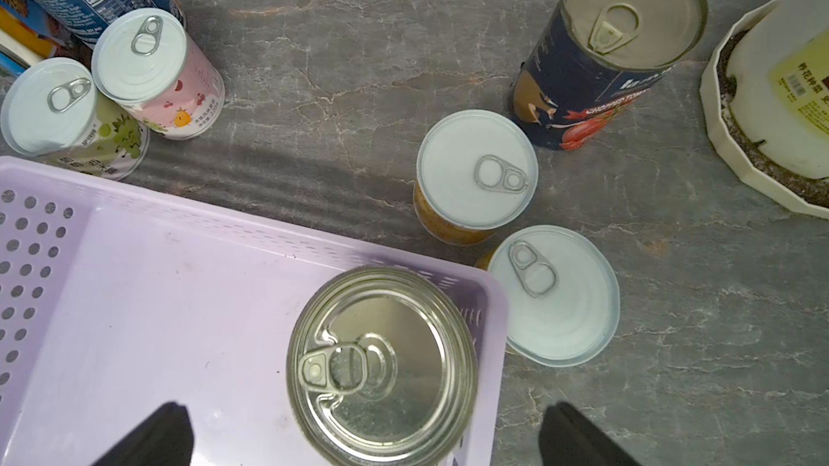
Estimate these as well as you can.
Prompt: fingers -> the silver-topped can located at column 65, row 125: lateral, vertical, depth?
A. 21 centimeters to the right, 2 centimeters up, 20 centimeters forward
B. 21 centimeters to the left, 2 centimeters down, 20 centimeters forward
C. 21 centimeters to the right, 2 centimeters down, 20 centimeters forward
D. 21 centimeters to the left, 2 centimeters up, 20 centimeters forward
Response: D

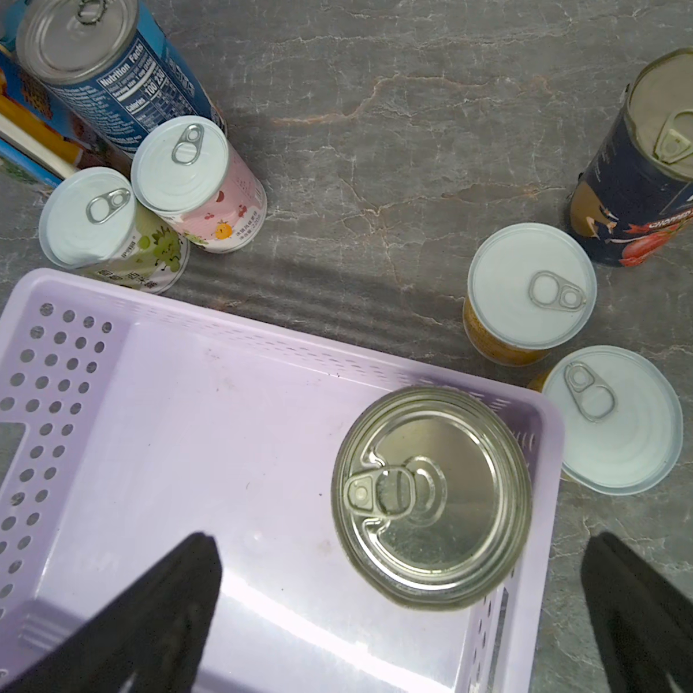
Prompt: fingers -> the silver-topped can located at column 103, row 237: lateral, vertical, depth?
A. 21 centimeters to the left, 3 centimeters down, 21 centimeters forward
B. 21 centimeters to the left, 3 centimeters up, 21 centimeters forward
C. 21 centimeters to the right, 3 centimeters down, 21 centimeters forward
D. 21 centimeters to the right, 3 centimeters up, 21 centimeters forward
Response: B

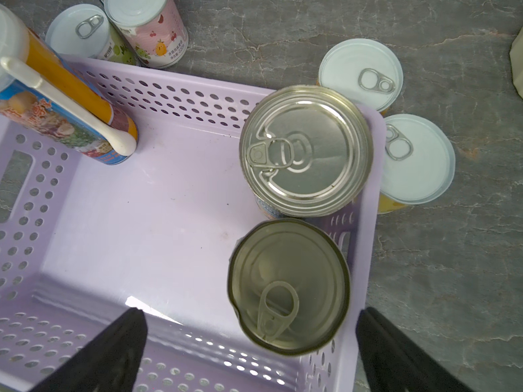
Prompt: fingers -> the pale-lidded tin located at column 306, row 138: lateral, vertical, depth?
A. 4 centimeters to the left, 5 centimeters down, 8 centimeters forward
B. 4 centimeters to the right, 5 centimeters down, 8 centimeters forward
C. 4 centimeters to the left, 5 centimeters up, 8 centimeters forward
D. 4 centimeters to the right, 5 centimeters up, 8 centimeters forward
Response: D

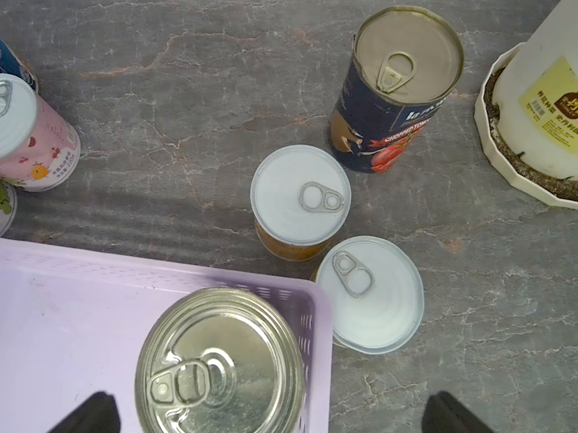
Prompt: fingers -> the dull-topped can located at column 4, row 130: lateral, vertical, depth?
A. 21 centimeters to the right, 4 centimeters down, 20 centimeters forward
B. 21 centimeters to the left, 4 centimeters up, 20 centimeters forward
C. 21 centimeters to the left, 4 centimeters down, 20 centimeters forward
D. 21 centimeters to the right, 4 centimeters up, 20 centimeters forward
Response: B

